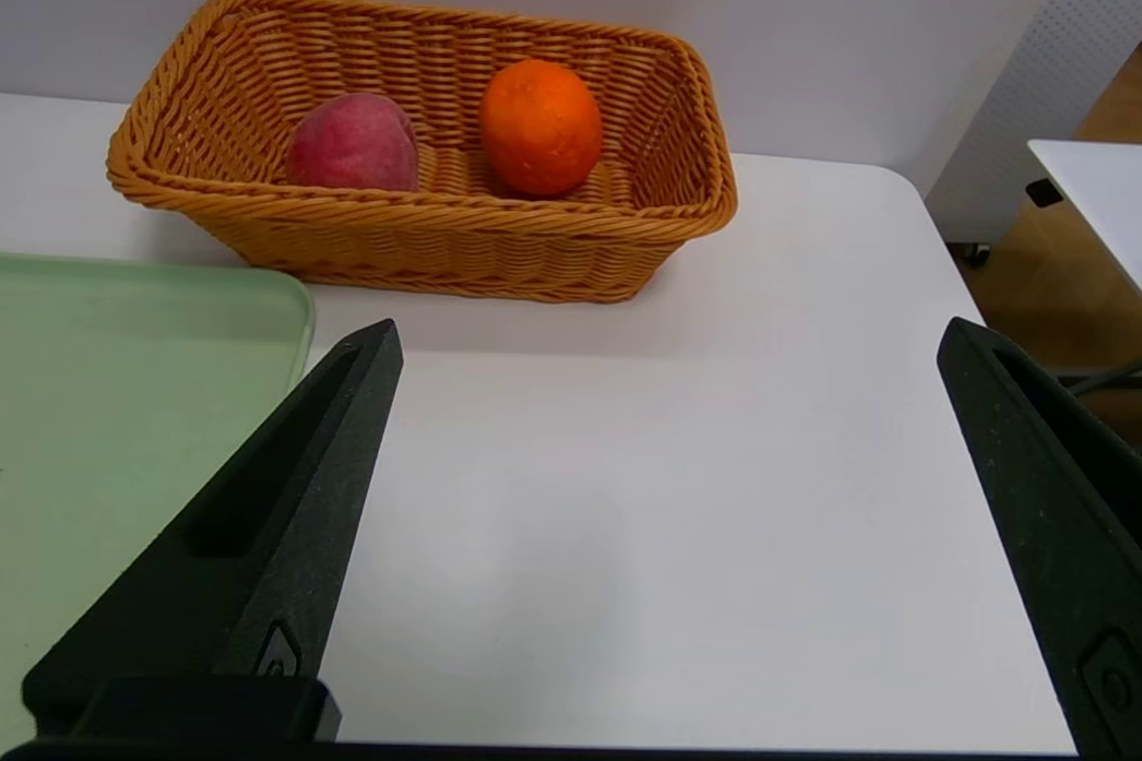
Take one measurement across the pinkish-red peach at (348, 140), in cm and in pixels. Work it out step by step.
Real size ≈ 6.0 cm
Opposite edges: (292, 138), (415, 143)
Apparent size = √((415 − 292)² + (143 − 138)²) = 123 px
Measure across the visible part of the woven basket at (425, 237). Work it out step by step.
Real size ≈ 29.6 cm
Opposite edges: (124, 115), (735, 184)
Apparent size = √((735 − 124)² + (184 − 115)²) = 615 px
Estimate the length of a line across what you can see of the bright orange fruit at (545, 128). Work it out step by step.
Real size ≈ 7.0 cm
Opposite edges: (480, 128), (603, 128)
Apparent size = 603 − 480 = 123 px
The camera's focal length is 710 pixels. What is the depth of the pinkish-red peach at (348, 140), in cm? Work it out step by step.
Depth = focal length × real size / apparent size = 710 × 6.0 / 123 = 34.6 cm
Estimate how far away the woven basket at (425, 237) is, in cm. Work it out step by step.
Depth = focal length × real size / apparent size = 710 × 29.6 / 615 = 34.2 cm
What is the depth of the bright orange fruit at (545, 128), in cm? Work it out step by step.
Depth = focal length × real size / apparent size = 710 × 7.0 / 123 = 40.4 cm
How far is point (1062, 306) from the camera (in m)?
1.699
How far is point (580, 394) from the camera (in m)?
0.374
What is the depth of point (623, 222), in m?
0.330
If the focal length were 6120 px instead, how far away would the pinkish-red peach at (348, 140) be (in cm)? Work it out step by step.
Depth = focal length × real size / apparent size = 6120 × 6.0 / 123 = 298.5 cm
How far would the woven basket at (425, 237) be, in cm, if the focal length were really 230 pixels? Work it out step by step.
Depth = focal length × real size / apparent size = 230 × 29.6 / 615 = 11.1 cm
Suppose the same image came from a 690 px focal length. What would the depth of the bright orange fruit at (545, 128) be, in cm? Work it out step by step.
Depth = focal length × real size / apparent size = 690 × 7.0 / 123 = 39.3 cm
